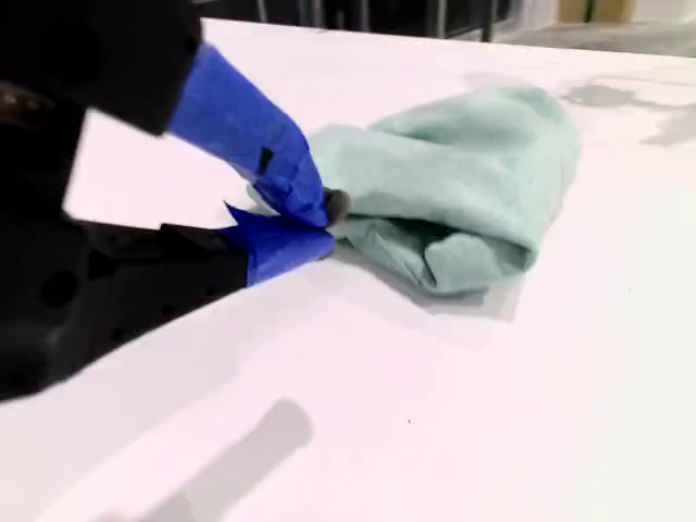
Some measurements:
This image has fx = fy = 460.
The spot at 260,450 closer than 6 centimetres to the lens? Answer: no
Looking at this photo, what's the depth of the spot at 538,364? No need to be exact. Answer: I'd say 15 centimetres.
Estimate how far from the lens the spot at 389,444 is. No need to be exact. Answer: It's roughly 13 centimetres from the lens.
